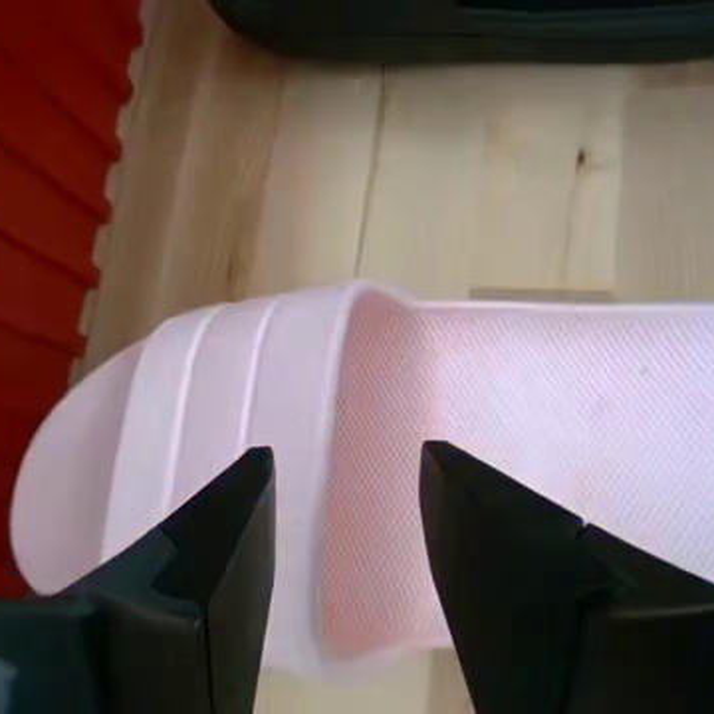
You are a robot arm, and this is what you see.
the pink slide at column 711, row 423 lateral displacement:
right by 9.0 cm
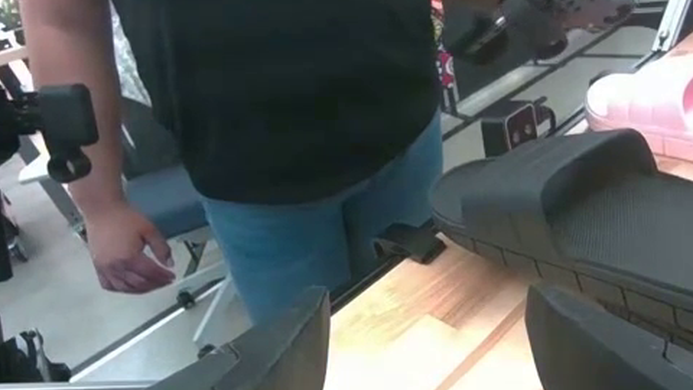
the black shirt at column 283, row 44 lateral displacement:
left by 10.6 cm
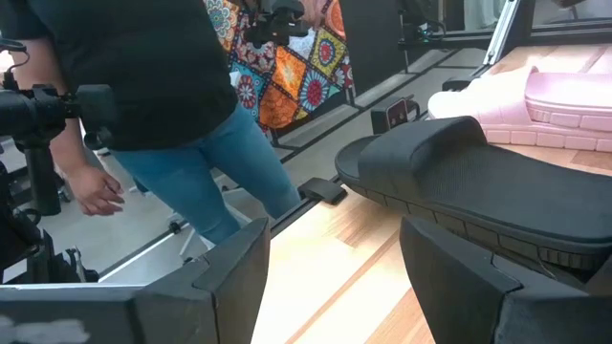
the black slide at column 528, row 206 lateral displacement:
right by 13.8 cm
